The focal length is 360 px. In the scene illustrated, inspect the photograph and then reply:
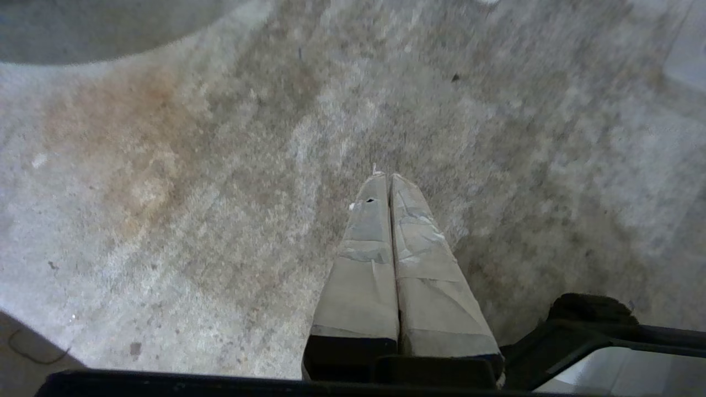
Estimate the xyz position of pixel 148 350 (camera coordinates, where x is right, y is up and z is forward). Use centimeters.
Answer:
(-33.0, -23.8, 57.8)

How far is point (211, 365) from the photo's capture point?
577mm

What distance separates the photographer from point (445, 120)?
569 mm

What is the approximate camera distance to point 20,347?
22.85 inches

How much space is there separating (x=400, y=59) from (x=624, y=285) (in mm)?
509

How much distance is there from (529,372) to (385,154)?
1.153 feet

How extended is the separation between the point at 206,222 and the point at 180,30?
0.31 metres

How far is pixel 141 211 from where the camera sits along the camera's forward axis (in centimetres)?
57.5

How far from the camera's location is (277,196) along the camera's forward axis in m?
0.57

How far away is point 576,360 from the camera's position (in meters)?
0.33

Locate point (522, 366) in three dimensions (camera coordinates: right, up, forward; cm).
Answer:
(17.5, -16.6, 36.4)

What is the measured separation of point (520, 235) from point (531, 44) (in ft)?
1.00

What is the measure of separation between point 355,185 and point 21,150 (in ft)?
1.78

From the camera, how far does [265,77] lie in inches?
22.52

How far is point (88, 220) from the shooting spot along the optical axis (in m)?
0.58

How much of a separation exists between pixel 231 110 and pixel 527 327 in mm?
588

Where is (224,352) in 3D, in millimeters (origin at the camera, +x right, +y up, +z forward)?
(-205, -239, 575)

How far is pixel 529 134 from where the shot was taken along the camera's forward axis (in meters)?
0.57
